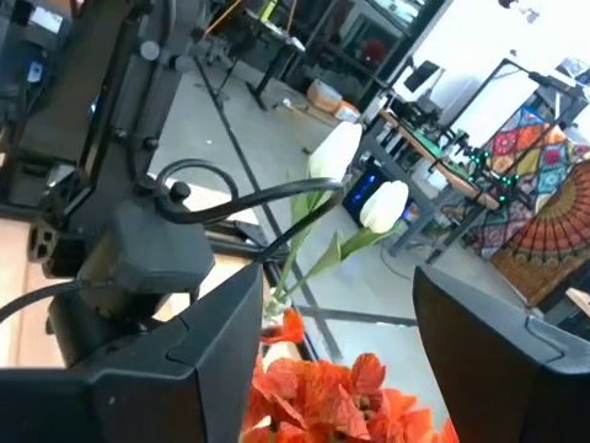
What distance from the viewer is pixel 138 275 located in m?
0.218

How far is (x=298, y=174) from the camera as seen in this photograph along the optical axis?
11.410 ft

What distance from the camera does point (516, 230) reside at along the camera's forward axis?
4.430 m

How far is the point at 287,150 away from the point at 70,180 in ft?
11.666

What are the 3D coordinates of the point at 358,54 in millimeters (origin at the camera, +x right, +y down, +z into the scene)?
(820, -2142, 5063)

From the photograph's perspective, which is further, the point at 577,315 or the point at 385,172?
the point at 385,172

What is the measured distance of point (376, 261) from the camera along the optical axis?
308.3cm

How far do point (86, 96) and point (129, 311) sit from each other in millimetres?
261

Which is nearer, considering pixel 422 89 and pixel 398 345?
pixel 398 345

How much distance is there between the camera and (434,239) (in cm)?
356.7

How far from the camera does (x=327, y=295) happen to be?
2.347 metres

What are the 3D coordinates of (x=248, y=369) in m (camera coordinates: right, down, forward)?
(-0.010, 0.033, 0.089)

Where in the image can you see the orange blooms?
(325, 394)

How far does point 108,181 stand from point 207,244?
0.090 metres

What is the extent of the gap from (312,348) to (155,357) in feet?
1.840

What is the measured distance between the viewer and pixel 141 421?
44 mm

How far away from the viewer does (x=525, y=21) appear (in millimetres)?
4515

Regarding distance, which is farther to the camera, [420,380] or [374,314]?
[374,314]
